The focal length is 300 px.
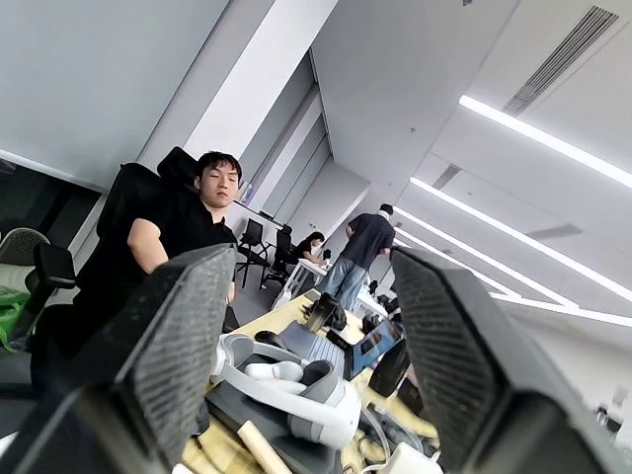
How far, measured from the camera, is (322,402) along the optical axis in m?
0.504

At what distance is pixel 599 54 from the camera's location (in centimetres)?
165.2

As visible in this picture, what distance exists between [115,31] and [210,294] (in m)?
1.414

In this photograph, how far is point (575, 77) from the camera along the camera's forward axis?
6.074 feet

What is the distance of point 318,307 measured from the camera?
134.2 centimetres

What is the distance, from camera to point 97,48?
1.035 m

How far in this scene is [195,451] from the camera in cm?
41.0

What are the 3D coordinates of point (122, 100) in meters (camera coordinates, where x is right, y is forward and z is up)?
(-0.776, 1.206, 0.589)

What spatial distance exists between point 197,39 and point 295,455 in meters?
1.597

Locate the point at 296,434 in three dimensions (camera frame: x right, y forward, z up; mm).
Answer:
(-31, 491, -309)

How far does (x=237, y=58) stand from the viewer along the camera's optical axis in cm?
130.5

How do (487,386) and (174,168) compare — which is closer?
(487,386)

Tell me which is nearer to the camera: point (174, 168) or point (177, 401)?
point (177, 401)

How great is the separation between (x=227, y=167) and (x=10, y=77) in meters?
0.682

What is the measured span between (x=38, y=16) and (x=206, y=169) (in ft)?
2.094

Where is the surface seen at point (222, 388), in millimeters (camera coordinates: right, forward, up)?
(-160, 517, -245)

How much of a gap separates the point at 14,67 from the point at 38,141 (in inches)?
9.71

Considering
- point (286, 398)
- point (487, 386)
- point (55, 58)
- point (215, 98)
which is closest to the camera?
point (487, 386)

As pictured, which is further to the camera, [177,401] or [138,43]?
[138,43]

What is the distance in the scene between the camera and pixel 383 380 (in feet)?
3.350

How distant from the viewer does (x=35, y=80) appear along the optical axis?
0.934 meters

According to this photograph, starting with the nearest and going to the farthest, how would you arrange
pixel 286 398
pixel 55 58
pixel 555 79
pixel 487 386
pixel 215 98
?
pixel 487 386
pixel 286 398
pixel 55 58
pixel 215 98
pixel 555 79

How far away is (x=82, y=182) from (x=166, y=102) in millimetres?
502
